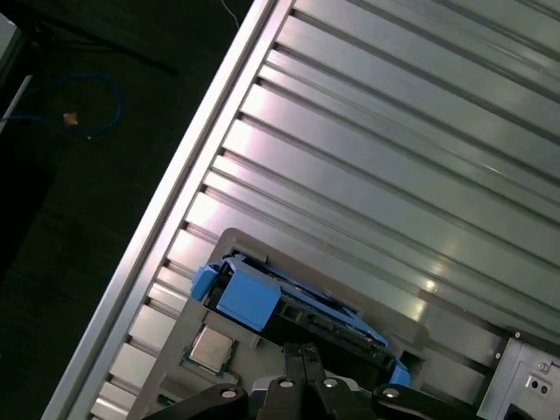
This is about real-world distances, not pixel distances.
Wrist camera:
Q: how far is it the point at 73,255 to the point at 25,306
A: around 22.6 cm
Q: camera to the point at 25,306 distance pls
A: around 111.8 cm
Q: The point at 95,53: more than 200 cm from the lens or not? Answer yes or no.
A: no
Q: Is the camera closer to the point at 392,372 than to the point at 521,53? Answer yes or no.
A: yes
Q: Say the depth of the point at 199,372.
A: around 30.6 cm
